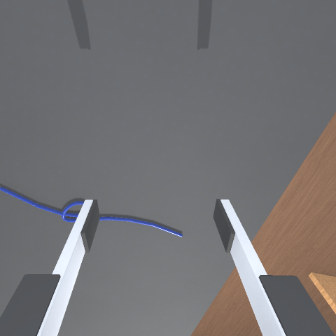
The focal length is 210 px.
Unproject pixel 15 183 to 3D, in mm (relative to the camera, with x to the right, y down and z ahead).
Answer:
(-173, 18, 216)

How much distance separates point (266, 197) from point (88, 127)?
0.677 feet

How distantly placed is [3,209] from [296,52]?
13.40 inches

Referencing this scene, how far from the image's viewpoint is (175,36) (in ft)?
0.54

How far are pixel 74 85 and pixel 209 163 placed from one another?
15.0 cm

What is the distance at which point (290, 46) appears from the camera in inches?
6.88

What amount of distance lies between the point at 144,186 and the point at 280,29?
0.18 m

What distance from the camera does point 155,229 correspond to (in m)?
0.26

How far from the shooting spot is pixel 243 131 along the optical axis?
0.21 metres

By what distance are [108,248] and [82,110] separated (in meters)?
0.18

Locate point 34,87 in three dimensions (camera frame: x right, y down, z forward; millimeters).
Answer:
(-120, -72, 173)

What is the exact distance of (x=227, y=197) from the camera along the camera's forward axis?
0.788 ft

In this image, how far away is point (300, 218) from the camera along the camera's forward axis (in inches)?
53.26

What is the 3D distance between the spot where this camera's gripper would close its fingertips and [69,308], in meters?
0.32

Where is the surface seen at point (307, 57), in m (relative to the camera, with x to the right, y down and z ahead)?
(0.112, -0.090, 0.180)

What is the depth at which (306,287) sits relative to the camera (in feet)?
5.52

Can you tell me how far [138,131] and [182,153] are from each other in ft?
0.16

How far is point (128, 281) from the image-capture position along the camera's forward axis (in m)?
0.30

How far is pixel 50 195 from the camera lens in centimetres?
22.6
